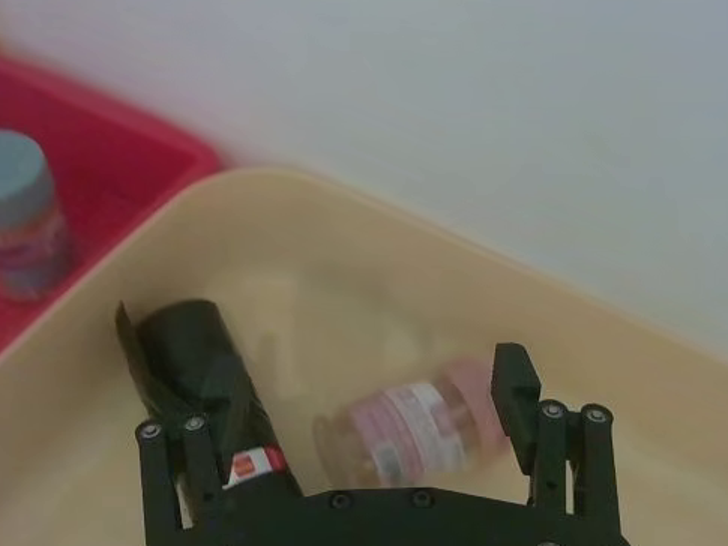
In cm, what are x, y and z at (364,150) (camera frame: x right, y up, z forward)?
(0.0, 6.1, 29.1)

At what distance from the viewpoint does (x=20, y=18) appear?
34.1cm

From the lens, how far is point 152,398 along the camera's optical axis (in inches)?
9.78

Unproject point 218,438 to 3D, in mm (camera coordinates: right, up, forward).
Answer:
(-36, -41, 144)

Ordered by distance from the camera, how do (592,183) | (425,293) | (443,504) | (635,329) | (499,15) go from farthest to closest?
(425,293), (635,329), (592,183), (499,15), (443,504)

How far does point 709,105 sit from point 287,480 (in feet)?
0.685

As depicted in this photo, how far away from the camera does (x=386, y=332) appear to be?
1.075 ft

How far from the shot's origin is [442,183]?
280 millimetres

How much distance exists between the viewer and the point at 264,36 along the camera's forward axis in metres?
0.275

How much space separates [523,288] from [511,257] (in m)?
0.016

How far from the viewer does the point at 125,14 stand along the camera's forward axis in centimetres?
30.5

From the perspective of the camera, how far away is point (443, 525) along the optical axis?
0.110 metres

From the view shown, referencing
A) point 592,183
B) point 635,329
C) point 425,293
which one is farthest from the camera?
point 425,293

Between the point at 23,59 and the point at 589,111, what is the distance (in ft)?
1.115

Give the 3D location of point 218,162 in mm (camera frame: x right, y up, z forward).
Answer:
(-76, 58, 305)

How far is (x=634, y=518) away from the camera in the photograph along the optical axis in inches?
10.49

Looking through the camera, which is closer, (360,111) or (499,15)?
(499,15)

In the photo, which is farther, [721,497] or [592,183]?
[721,497]

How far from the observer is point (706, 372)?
0.266 m

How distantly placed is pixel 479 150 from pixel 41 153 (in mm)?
201

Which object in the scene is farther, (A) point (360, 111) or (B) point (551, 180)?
(A) point (360, 111)

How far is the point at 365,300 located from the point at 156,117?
155 mm

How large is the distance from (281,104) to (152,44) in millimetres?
83
